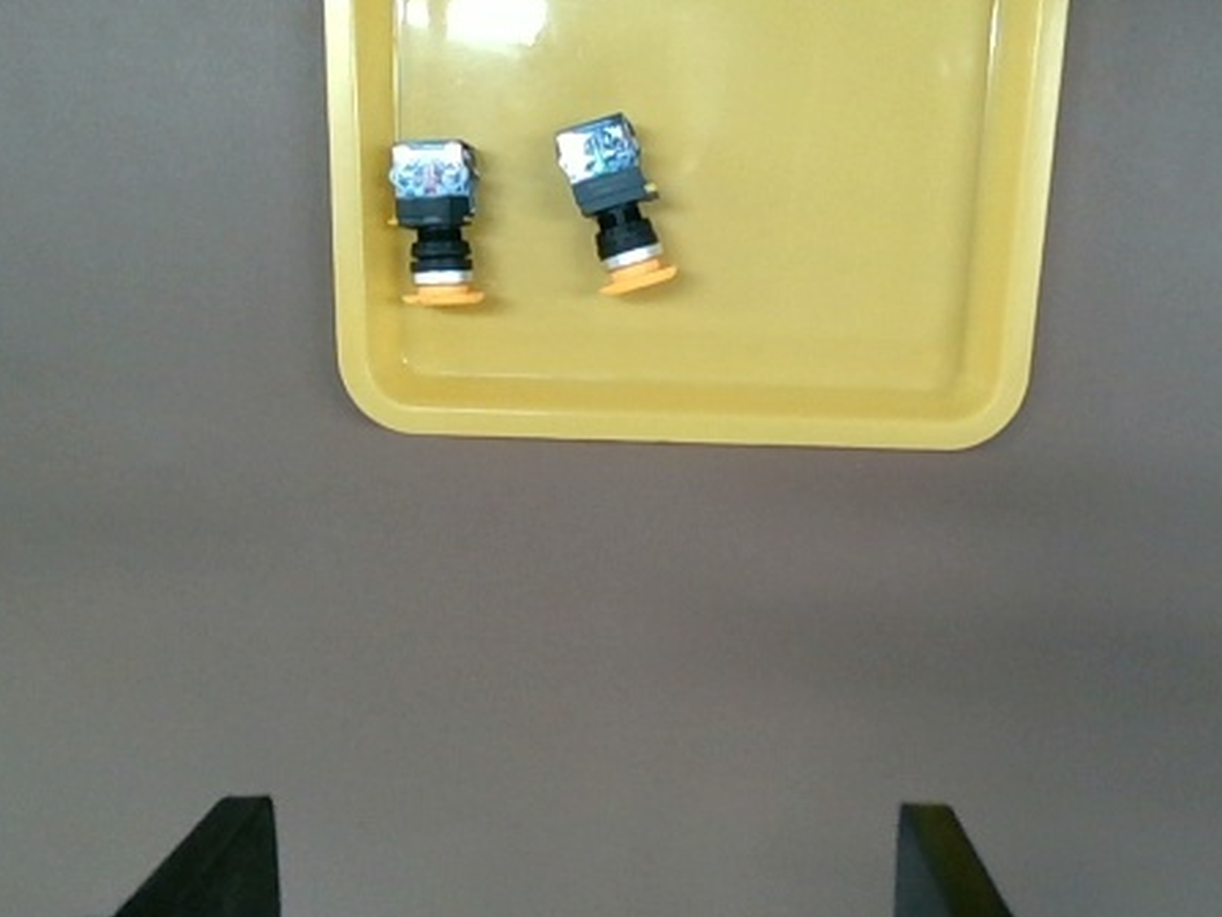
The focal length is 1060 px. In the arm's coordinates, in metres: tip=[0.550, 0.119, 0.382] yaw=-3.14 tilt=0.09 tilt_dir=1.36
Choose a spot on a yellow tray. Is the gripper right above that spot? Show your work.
Yellow tray: pixel (827, 36)
Spot straight below the gripper: (650, 419)
Offset right in the picture ≈ 0.086 m
Offset up in the picture ≈ 0.180 m
Picture right, in the arm's axes = (cos(yaw), sin(yaw)) = (cos(-3.14), sin(-3.14)) = (-1.000, -0.002)
Picture up, in the arm's axes = (-sin(yaw), cos(yaw)) = (0.002, -1.000)
Move = offset right × picture right + offset up × picture up = 0.086 × (-1.000, -0.002) + 0.180 × (0.002, -1.000) = (-0.086, -0.180) m
Goal = tip + move = (0.550, 0.119) + (-0.086, -0.180) = (0.464, -0.061) m
Length of the move = √((-0.086)² + (-0.180)²) = 0.199 m
Lined up (within 0.02 m)? 0.199 ≥ 0.02, so no
